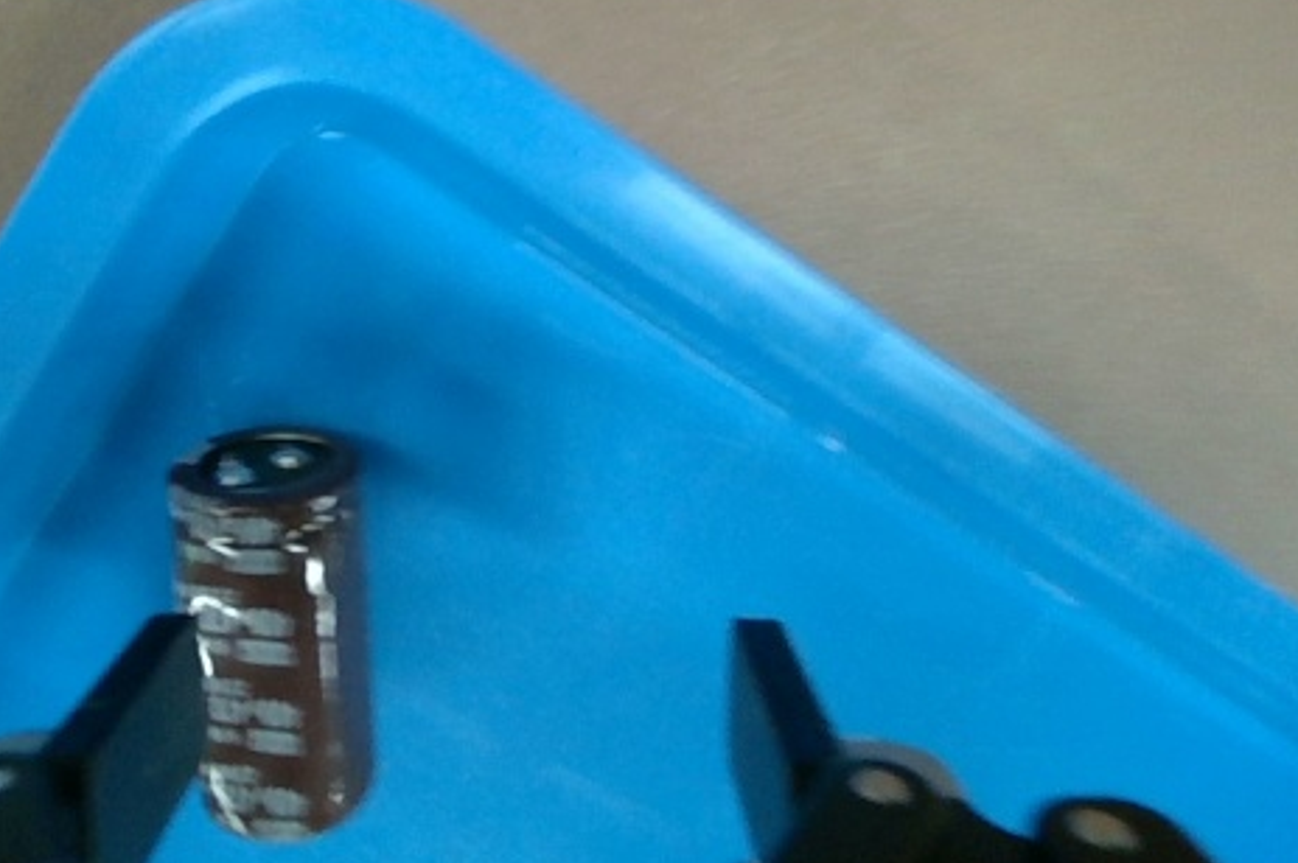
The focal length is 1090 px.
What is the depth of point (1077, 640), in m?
0.210
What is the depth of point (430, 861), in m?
0.209
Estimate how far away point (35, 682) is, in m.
0.186
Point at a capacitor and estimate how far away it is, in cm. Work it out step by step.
Position in the image: (270, 631)
Endpoints: (260, 429), (285, 843)
Span in the image = √((285 - 260)² + (843 - 429)²) = 415 px
Real span ≈ 6.4 cm
Depth = focal length · real span / span in the image = 1090 · 6.4 / 415 = 16.8 cm
